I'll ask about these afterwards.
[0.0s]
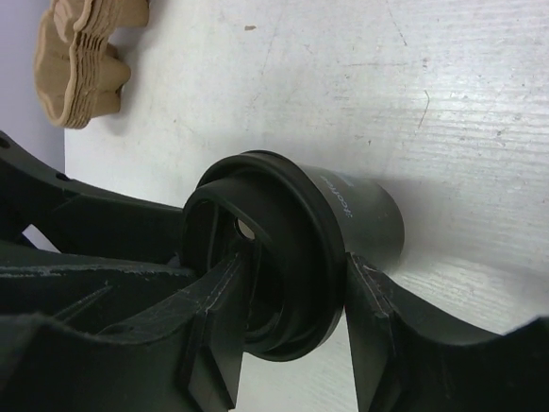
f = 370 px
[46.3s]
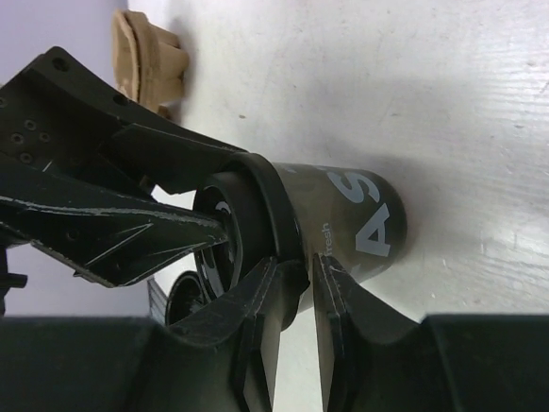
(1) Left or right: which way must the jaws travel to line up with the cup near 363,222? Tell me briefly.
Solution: For the cup near 363,222, it's right.
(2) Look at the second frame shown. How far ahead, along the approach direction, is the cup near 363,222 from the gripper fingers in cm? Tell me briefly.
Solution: 2.9cm from the fingertips.
